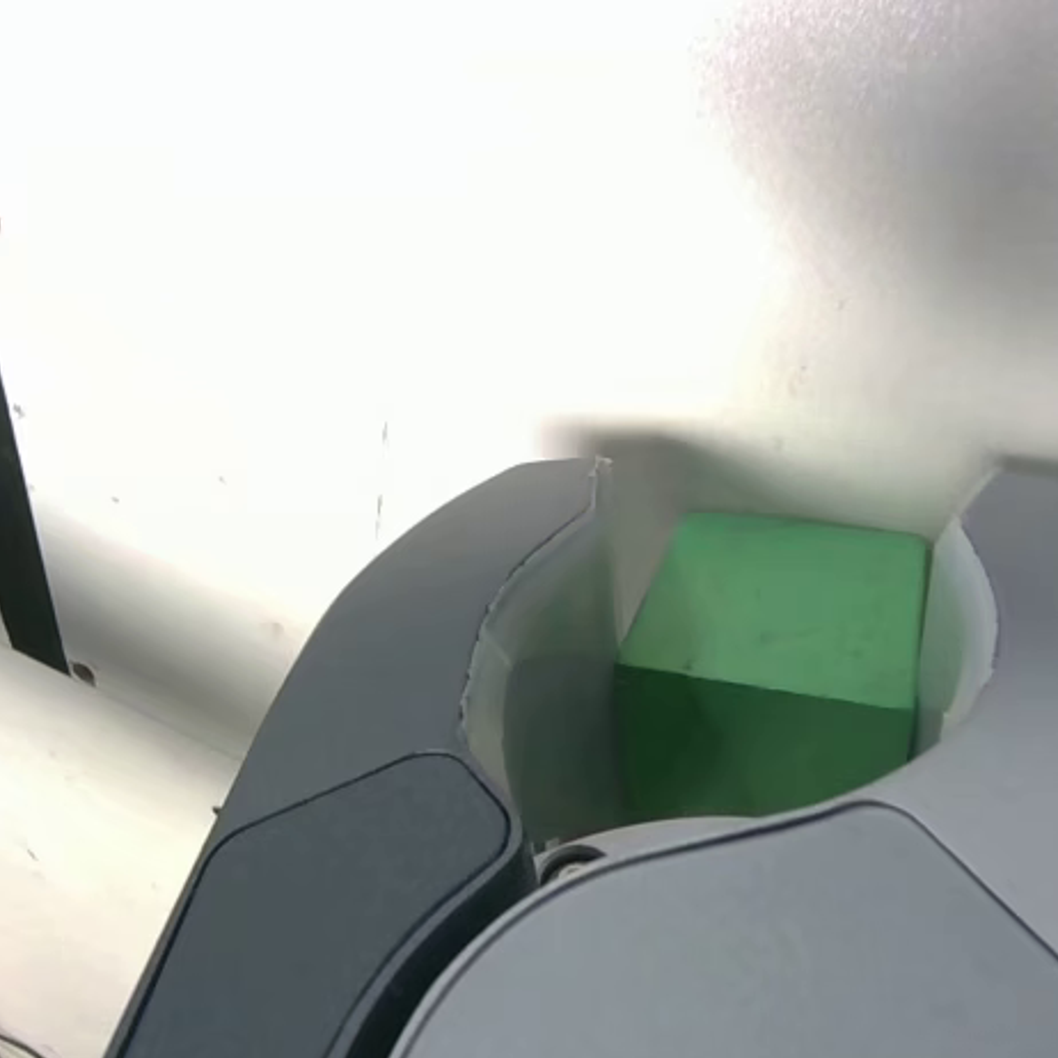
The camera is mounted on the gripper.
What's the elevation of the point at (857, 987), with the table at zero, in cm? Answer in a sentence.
It's 9.6cm up.
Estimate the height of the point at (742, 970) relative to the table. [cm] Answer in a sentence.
It's 9.7cm up.
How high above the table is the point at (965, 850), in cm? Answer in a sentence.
Its height is 8.5cm.
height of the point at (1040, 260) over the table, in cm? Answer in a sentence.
Its height is 0.0cm.
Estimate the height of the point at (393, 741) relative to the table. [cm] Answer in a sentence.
Its height is 8.3cm.
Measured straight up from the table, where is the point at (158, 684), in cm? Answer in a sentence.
It's 0.0cm up.
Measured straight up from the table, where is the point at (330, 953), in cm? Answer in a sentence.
It's 10.1cm up.
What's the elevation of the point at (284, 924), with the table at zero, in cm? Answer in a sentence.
It's 10.0cm up.
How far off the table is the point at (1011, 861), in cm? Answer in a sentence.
Its height is 8.5cm.
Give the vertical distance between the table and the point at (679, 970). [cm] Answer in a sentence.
It's 9.8cm up.
